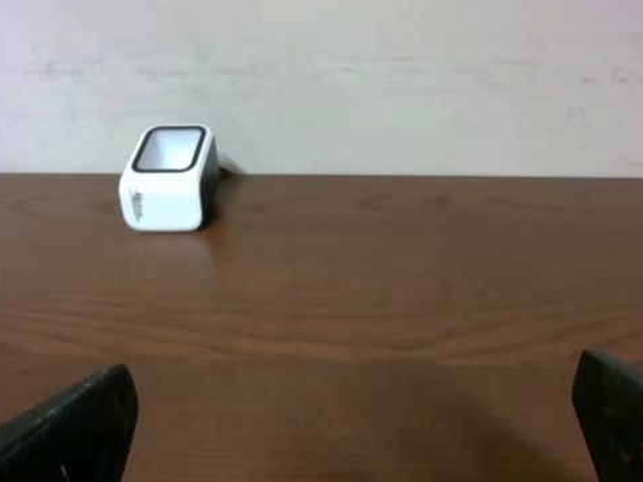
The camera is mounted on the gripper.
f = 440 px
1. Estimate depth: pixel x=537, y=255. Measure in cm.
43cm
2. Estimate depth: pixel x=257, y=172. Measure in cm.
62cm
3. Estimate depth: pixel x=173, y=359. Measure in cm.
33cm
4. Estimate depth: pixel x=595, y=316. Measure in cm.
35cm
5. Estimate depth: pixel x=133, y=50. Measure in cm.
54cm
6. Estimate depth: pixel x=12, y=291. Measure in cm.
41cm
